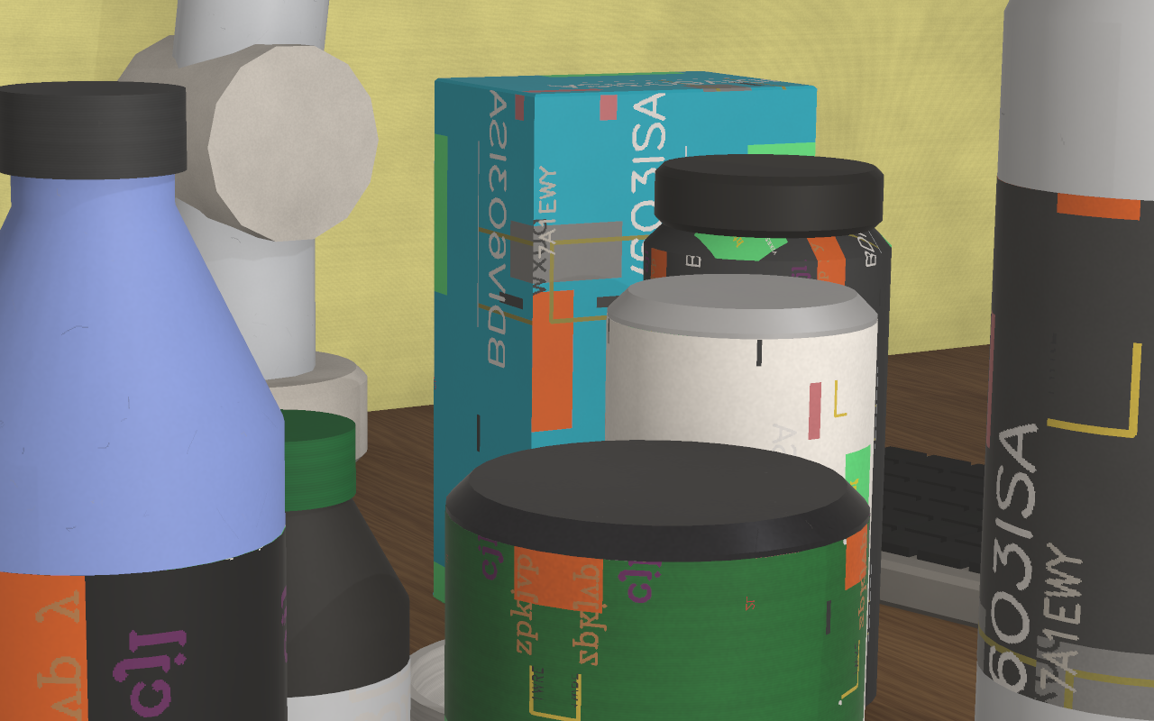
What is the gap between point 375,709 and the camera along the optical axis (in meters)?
0.479

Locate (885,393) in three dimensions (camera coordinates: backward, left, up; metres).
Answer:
(-0.656, -0.078, -0.008)

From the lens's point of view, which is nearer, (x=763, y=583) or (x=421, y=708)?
(x=763, y=583)

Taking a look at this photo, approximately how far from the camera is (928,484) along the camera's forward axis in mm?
862

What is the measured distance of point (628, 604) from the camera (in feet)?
1.371

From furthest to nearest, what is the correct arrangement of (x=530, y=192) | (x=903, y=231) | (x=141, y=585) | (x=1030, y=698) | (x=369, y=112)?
1. (x=903, y=231)
2. (x=369, y=112)
3. (x=530, y=192)
4. (x=1030, y=698)
5. (x=141, y=585)

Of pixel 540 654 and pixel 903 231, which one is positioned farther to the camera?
pixel 903 231

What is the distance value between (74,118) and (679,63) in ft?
2.377

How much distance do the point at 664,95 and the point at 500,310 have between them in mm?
75

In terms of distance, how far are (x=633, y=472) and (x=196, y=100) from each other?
48.0 centimetres

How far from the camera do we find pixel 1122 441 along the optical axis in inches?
21.18

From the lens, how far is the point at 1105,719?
1.802 ft

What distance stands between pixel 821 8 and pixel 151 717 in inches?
31.07

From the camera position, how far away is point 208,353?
16.09 inches

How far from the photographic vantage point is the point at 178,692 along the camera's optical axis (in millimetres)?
405

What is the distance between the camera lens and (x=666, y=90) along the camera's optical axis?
2.351ft

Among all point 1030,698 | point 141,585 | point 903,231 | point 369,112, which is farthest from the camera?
point 903,231

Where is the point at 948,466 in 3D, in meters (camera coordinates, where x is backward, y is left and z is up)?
(-0.889, -0.128, -0.036)

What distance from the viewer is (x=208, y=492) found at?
0.403 meters

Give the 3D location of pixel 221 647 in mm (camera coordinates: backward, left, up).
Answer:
(-409, 56, -45)

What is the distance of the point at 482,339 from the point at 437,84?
0.076m

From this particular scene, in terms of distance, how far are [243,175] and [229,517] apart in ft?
1.662

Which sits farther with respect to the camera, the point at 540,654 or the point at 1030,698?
the point at 1030,698
